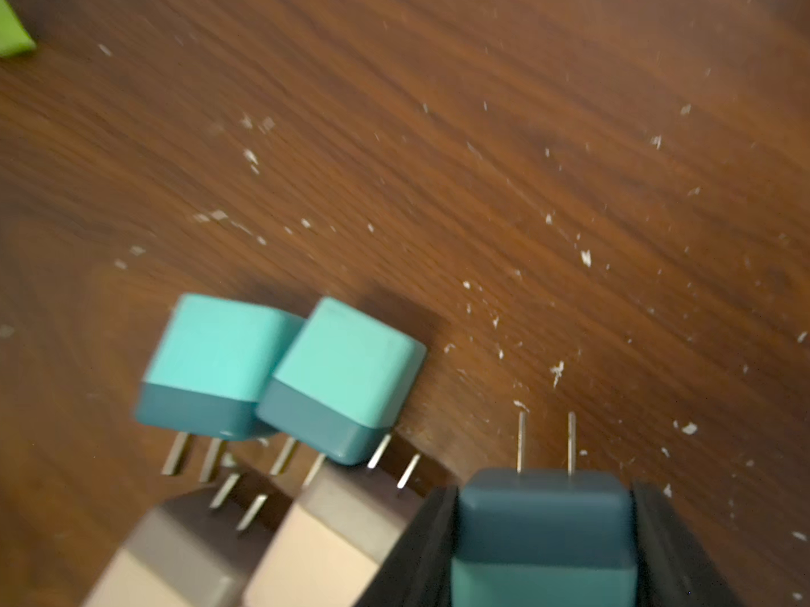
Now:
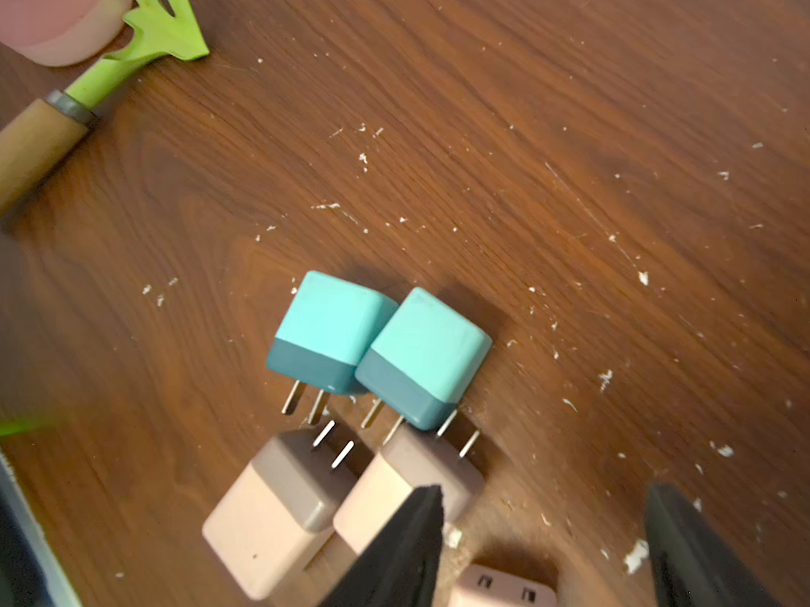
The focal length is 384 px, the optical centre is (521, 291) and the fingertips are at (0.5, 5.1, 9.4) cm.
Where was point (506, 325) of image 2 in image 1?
[440, 328]
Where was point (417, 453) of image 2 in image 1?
[344, 494]
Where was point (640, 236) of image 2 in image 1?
[578, 213]
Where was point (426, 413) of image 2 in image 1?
[352, 445]
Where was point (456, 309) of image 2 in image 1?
[379, 318]
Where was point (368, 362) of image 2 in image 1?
[271, 395]
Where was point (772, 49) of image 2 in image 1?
[688, 11]
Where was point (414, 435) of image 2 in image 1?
[338, 473]
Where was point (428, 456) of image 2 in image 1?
[358, 495]
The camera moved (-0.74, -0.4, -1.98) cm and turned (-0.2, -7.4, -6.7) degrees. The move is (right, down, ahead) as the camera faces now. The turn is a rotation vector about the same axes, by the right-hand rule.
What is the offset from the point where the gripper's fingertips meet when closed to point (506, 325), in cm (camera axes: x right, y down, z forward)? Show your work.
Match in image 1: (440, 328)
Lens distortion: small
Without the rotation = (440, 328) rotated by (0.2, 7.4, 6.7) degrees = (487, 319)
Disparity in x = 487 - 506 = -19 px
Pixels from centre = 487 - 521 = -34 px
Depth = (focal length · move right - pixels from centre · move ahead) / disparity = (384 · (-0.74) - (-34) · (-1.98)) / (-19) = (-284.16 - 67.32) / (-19) = -351.48 / (-19) = 18.5 cm
Right of the camera = (x - centre x) · depth / focal length = (506 - 521) · 18.5 / 384 = -0.7 cm
Down from the camera = (y - centre y) · depth / focal length = (325 - 291) · 18.5 / 384 = 1.6 cm
From the fingertips = (right, down, depth) - fingertips = (-0.7, 1.6, 18.5) - (0.5, 5.1, 9.4) = (-1.2, -3.5, 9.1) cm
Between the fingers? no
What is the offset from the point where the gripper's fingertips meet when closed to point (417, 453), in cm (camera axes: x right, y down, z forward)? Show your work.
Match in image 1: (344, 494)
Lens distortion: small
Without the rotation = (344, 494) rotated by (0.2, 7.4, 6.7) degrees = (380, 464)
Disparity in x = 380 - 417 = -37 px
Pixels from centre = 380 - 521 = -141 px
Depth = (focal length · move right - pixels from centre · move ahead) / disparity = (384 · (-0.74) - (-141) · (-1.98)) / (-37) = (-284.16 - 279.18) / (-37) = -563.34 / (-37) = 15.2 cm
Right of the camera ≈ -4.1 cm
Down from the camera ≈ 6.0 cm
From the fingertips = (right, down, depth) - fingertips = (-4.1, 6.0, 15.2) - (0.5, 5.1, 9.4) = (-4.6, 0.9, 5.8) cm
Between the fingers? no
